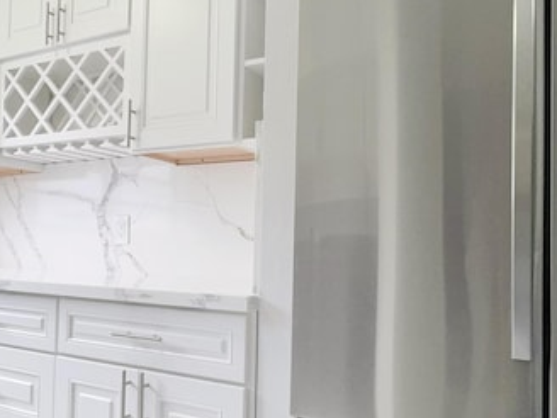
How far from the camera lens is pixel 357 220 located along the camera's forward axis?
1.11 meters

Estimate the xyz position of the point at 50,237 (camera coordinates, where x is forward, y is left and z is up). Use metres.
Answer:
(2.61, 1.12, -0.14)

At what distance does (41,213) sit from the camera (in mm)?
2648

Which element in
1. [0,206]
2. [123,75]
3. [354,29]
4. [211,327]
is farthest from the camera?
[0,206]

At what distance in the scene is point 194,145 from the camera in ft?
6.34

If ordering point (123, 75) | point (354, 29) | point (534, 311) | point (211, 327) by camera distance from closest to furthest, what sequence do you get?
point (534, 311) < point (354, 29) < point (211, 327) < point (123, 75)

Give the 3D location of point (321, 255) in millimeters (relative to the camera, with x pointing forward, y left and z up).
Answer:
(1142, -80, -94)

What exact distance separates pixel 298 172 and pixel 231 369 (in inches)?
24.3

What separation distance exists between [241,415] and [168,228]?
1.05m

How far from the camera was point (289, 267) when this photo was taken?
1.51 metres

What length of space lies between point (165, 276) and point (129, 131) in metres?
0.63

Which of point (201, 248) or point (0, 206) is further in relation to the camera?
point (0, 206)

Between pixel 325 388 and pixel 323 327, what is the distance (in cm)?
12

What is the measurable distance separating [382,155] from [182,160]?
1.32 metres

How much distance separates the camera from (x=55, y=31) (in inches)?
87.6

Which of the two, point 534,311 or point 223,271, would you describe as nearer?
point 534,311

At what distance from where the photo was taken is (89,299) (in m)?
1.70

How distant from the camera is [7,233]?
275 cm

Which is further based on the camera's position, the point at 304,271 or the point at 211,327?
the point at 211,327

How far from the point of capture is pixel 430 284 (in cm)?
102

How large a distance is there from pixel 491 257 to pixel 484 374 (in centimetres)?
19

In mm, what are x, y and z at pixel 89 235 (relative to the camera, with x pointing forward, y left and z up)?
(2512, 883, -123)

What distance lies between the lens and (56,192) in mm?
2619
